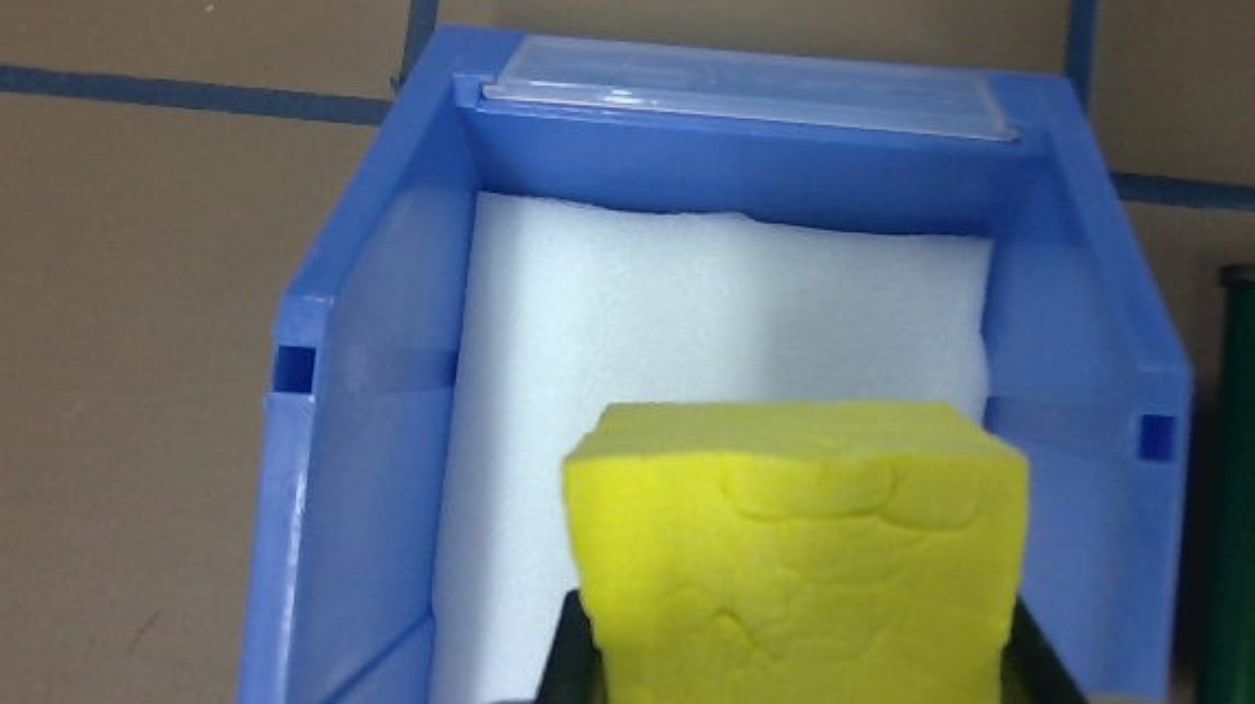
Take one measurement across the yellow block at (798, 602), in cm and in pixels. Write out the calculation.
Actual size ≈ 5.8 cm
Opposite edges: (582, 602), (1016, 602)
Size in the image = 1016 − 582 = 434 px
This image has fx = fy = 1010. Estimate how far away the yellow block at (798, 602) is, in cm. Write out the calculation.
Distance from the camera = focal length × actual size ÷ size in the image = 1010 × 5.8 ÷ 434 = 13.5 cm
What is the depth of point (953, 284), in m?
0.329
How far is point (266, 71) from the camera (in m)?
0.364
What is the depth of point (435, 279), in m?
0.296
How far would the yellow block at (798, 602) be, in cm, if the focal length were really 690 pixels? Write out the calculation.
Distance from the camera = focal length × actual size ÷ size in the image = 690 × 5.8 ÷ 434 = 9.2 cm
